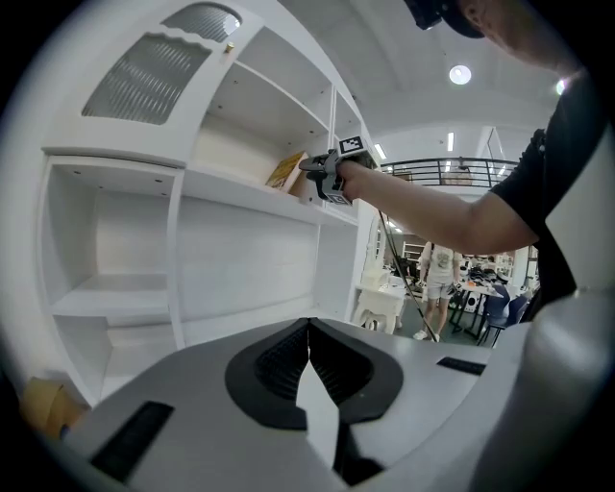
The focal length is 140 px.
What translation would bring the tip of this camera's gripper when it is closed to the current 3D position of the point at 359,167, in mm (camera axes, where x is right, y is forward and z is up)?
(107, 174, 227)

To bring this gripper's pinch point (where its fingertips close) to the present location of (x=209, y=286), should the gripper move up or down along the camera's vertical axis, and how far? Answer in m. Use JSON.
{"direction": "down", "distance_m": 0.089}

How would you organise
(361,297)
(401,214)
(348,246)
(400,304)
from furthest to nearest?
(361,297) → (400,304) → (348,246) → (401,214)

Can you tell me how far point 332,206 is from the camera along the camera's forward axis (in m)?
0.78

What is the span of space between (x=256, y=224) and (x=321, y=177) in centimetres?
33.6

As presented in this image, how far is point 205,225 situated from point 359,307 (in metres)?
1.50

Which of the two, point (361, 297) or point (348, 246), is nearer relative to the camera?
point (348, 246)

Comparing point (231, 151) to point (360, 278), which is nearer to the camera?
point (231, 151)

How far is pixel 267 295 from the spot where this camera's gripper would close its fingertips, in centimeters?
58.9

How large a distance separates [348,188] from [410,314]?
3.00 metres

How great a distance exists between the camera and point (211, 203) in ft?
1.43

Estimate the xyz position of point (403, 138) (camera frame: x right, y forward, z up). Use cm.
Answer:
(308.8, 352.4, 349.3)

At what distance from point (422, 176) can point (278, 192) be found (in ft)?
15.56

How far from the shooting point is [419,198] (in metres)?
0.22

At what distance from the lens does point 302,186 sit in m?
0.55

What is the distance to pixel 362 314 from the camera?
1392 millimetres

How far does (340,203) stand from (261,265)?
1.394 feet

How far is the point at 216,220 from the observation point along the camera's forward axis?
45.7 cm

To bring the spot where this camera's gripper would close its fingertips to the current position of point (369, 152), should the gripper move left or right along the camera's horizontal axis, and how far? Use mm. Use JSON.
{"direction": "right", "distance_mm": 131}

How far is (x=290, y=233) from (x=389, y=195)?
51.8 cm

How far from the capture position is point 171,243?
196mm

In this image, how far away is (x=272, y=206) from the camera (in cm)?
47.4

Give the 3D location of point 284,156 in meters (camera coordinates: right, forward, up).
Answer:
(-0.105, 0.615, 0.430)

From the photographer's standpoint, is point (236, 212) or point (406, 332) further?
point (406, 332)

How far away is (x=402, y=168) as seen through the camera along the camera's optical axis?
354.3cm

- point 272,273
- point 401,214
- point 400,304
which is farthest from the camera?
point 400,304

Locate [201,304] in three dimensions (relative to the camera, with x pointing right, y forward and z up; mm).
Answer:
(-379, 433, -205)
